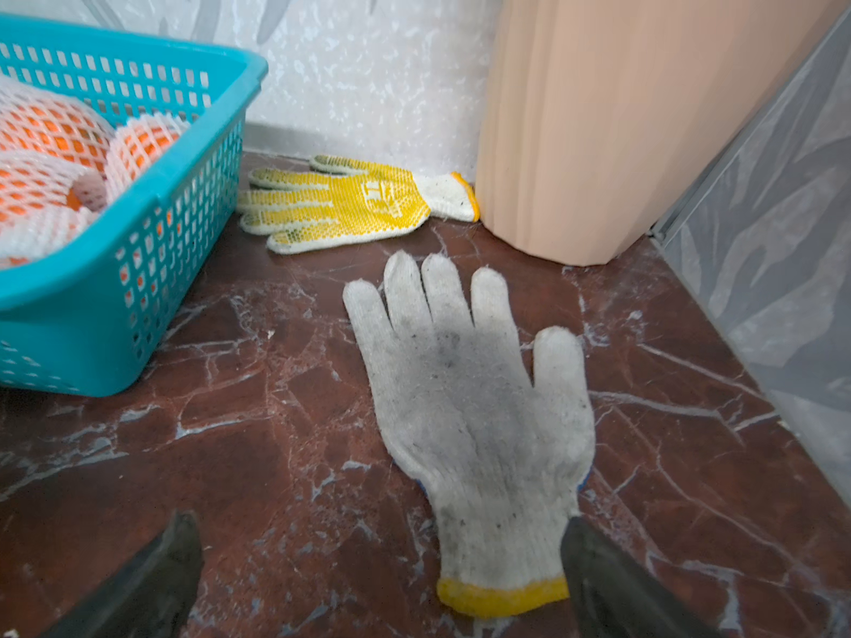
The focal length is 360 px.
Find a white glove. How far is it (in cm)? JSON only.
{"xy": [471, 414], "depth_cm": 20.7}
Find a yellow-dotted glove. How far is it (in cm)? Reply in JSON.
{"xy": [348, 201], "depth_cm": 34.0}
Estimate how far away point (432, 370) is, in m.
0.226
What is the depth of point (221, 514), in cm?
16.8
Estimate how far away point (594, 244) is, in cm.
29.8
